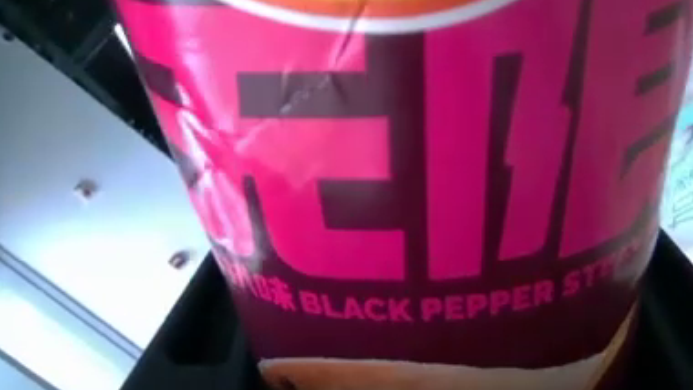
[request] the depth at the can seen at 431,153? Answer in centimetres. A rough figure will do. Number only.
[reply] 5
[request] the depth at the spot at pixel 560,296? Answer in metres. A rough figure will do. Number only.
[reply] 0.06
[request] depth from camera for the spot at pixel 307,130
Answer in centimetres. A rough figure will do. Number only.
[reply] 5
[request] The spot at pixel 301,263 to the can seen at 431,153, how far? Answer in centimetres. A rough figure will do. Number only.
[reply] 2
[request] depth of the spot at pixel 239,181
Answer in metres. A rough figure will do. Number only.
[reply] 0.06
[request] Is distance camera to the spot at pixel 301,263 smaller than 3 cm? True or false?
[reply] False.
